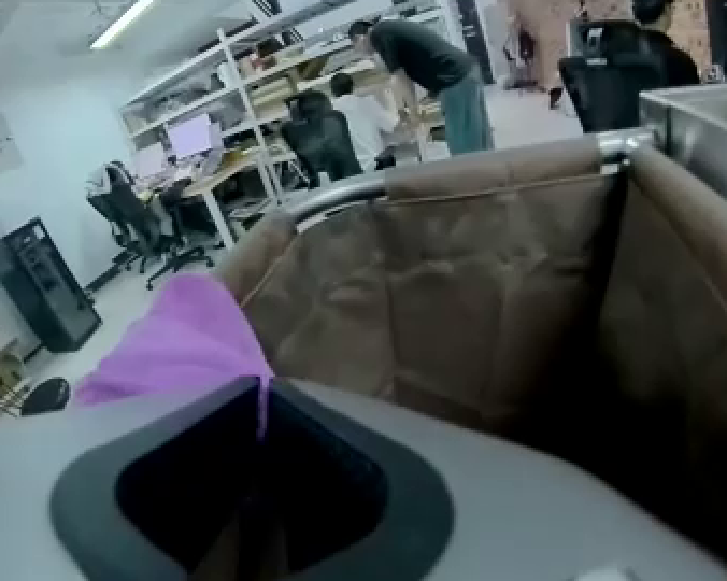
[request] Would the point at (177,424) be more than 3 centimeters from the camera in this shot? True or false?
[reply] True
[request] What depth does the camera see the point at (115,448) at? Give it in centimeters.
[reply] 6.0 centimeters
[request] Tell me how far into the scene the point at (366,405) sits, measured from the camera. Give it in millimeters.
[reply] 103 millimeters
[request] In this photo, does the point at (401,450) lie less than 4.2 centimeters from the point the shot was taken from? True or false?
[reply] False
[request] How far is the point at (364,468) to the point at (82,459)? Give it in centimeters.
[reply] 6.4 centimeters
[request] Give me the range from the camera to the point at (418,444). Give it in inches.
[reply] 3.3 inches
